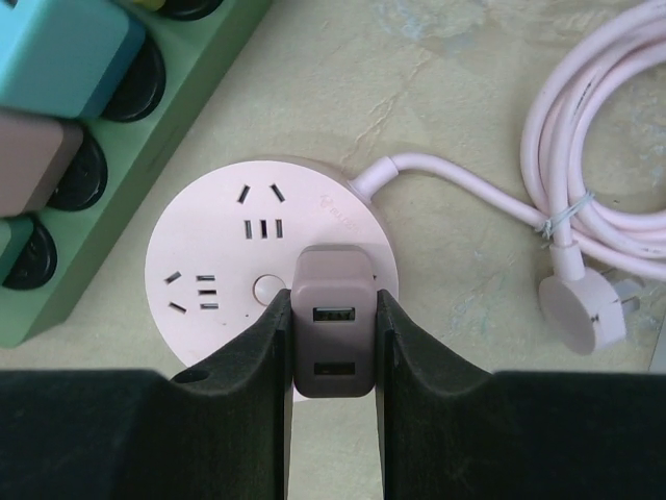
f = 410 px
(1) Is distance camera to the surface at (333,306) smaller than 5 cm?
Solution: No
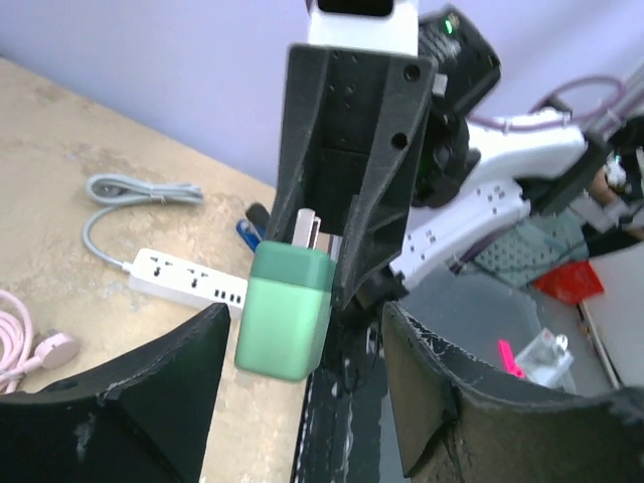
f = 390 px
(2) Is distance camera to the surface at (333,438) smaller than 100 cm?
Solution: Yes
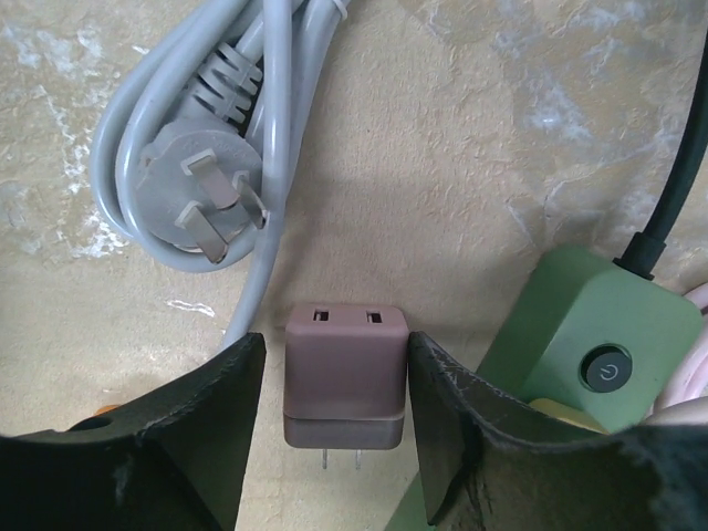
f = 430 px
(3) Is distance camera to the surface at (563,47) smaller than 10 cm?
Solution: No
